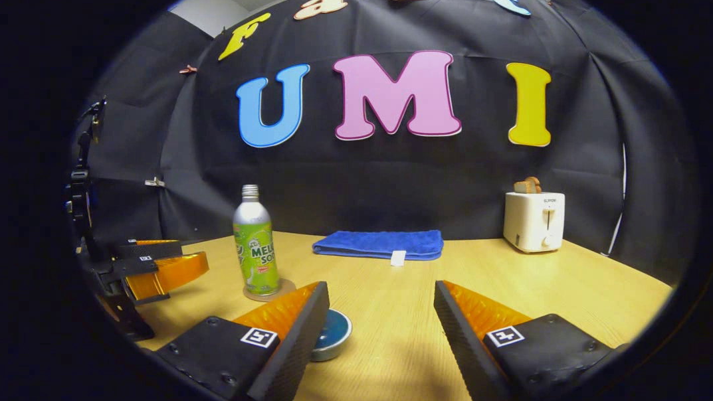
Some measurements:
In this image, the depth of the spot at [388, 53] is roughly 0.533 m.
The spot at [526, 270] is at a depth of 0.317 m.
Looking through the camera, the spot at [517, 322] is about 0.064 m away.
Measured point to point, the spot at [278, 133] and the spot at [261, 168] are 0.175 m apart.
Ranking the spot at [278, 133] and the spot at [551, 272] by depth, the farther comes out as the spot at [278, 133].
